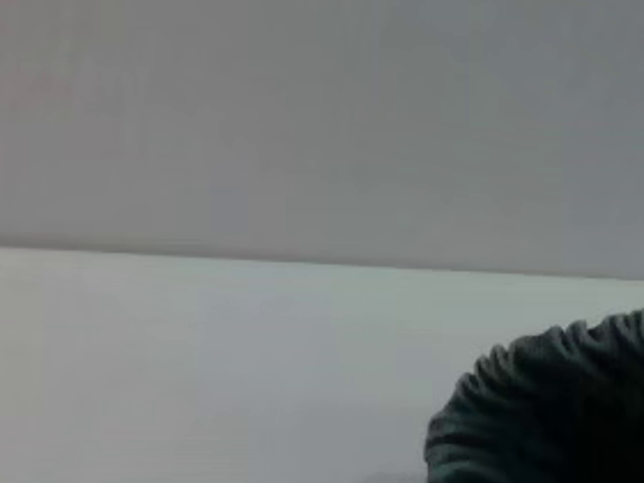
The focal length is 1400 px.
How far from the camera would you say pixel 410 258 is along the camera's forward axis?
377 millimetres

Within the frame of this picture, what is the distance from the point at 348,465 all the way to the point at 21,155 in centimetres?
10.4

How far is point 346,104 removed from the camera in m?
0.34

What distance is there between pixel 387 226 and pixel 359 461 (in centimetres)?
7.5

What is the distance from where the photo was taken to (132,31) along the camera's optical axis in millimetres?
311

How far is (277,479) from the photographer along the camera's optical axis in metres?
0.30

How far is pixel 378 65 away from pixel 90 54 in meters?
0.07

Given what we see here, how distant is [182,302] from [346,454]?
0.06m

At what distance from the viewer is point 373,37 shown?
0.33 meters

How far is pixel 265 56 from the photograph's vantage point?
32.3 cm

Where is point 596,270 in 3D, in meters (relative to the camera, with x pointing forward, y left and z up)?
(0.397, -0.078, -0.008)

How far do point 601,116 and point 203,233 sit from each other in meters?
0.11

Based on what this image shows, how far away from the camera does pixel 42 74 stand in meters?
0.31

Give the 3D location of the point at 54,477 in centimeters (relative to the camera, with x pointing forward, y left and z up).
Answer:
(28.8, 5.4, -4.8)

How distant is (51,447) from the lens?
0.29 m

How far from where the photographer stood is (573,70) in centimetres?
34.6

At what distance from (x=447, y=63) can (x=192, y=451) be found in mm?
110

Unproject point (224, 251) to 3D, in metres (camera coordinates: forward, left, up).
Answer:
(0.360, 0.025, -0.003)
